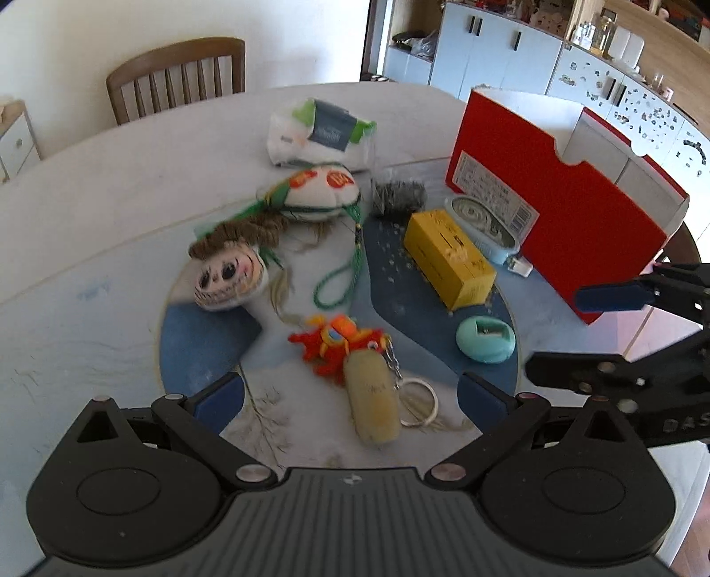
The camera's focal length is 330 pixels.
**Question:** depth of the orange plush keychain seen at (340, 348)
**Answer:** 18.4 cm.

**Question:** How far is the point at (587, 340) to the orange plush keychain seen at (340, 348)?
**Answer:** Best guess: 20.4 cm.

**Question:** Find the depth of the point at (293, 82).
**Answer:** Looks like 107.3 cm.

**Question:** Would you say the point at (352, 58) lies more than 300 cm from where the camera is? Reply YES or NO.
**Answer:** NO

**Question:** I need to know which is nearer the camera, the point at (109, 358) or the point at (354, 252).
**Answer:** The point at (109, 358) is in front.

